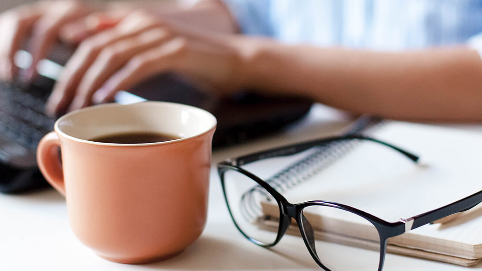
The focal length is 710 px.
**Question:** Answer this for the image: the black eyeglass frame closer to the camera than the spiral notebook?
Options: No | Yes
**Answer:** Yes

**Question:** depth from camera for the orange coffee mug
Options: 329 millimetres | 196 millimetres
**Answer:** 329 millimetres

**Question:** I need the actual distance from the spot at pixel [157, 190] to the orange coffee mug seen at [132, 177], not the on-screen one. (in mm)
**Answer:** 14 millimetres.

